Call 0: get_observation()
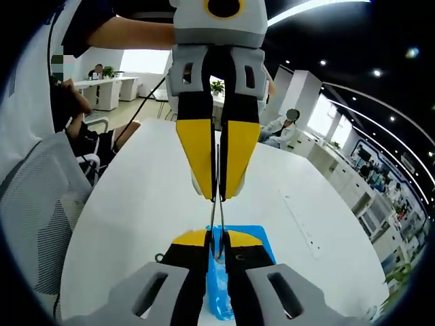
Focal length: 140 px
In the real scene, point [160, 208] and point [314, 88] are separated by 488.2cm, point to point.
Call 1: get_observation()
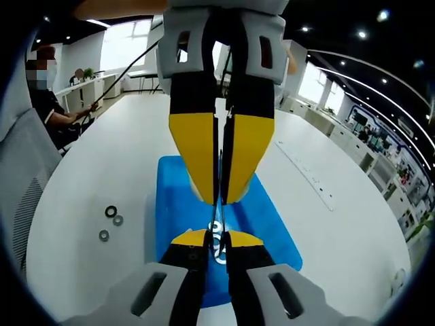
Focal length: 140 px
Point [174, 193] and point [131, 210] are 6.6cm apart.
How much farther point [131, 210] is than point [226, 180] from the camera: 8.5cm.
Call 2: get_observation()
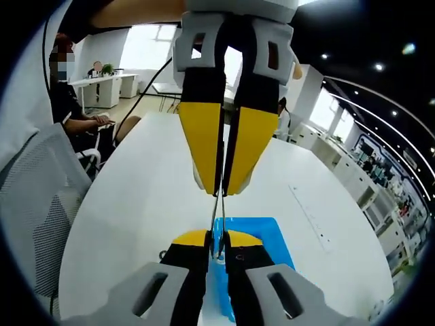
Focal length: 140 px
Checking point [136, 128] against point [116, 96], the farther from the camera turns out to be point [116, 96].
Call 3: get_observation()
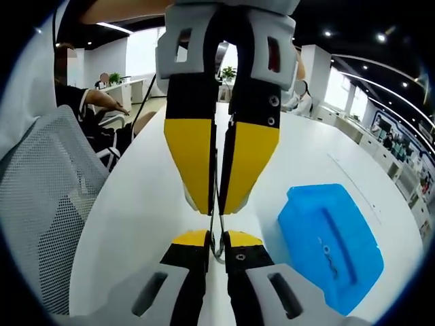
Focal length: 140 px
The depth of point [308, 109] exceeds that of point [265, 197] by 160.0cm.
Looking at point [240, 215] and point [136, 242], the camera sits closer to point [136, 242].
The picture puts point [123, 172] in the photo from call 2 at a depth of 28.5cm.
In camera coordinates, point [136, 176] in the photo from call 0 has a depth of 33.1cm.
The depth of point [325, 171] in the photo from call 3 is 28.9cm.
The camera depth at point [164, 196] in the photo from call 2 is 27.8cm.
